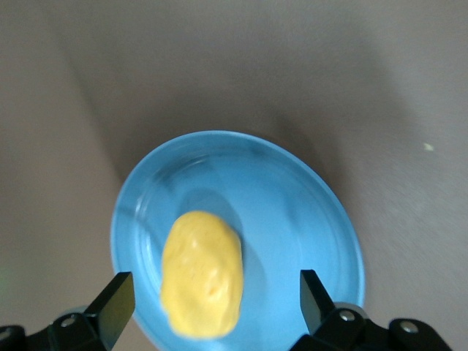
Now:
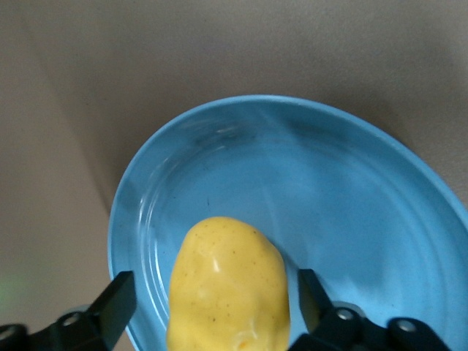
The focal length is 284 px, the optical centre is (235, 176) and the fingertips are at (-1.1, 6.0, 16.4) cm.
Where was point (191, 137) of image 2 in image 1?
[177, 155]
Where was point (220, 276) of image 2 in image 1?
[196, 249]
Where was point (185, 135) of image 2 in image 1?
[173, 152]
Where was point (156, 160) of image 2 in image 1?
[152, 171]
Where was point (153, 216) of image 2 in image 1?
[147, 211]
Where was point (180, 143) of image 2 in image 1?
[168, 159]
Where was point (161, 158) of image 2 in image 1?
[155, 169]
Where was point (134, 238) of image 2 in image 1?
[131, 230]
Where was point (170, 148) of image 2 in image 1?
[162, 161]
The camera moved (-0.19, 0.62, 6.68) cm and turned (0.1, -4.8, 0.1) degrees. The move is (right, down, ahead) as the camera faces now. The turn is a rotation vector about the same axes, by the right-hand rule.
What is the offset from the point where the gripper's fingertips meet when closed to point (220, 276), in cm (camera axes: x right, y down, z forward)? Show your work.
Match in image 1: (196, 249)
Lens distortion: small
Without the rotation = (196, 249) rotated by (-0.1, 4.8, -0.1) degrees = (220, 249)
Parallax in y = 249 - 276 = -27 px
Pixels from centre = 249 - 176 = 73 px
Depth = (focal length · move down - pixels from centre · move ahead) / parallax = (284 · 0.62 - 73 · 6.68) / (-27) = (176.08 - 487.64) / (-27) = -311.56 / (-27) = 11.5 cm
Right of the camera = (x - centre x) · depth / focal length = (220 - 235) · 11.5 / 284 = -0.6 cm
Down from the camera = (y - centre y) · depth / focal length = (276 - 176) · 11.5 / 284 = 4.0 cm
Offset = (right, down, depth) - fingertips = (-0.6, 4.0, 11.5) - (-1.1, 6.0, 16.4) = (0.5, -2.0, -4.9) cm
Between the fingers? no
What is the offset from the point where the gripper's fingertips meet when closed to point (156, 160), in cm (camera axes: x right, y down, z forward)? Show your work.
Match in image 1: (152, 171)
Lens distortion: small
Without the rotation = (152, 171) rotated by (-0.1, 4.8, -0.1) degrees = (177, 172)
Parallax in x = 177 - 156 = 21 px
Pixels from centre = 177 - 235 = -58 px
Depth = (focal length · move right - pixels from centre · move ahead) / parallax = (284 · (-0.19) - (-58) · 6.68) / 21 = (-53.96 - (-387.44)) / 21 = 333.48 / 21 = 15.9 cm
Right of the camera = (x - centre x) · depth / focal length = (156 - 235) · 15.9 / 284 = -4.4 cm
Down from the camera = (y - centre y) · depth / focal length = (160 - 176) · 15.9 / 284 = -0.9 cm
Offset = (right, down, depth) - fingertips = (-4.4, -0.9, 15.9) - (-1.1, 6.0, 16.4) = (-3.3, -6.9, -0.5) cm
Between the fingers? no
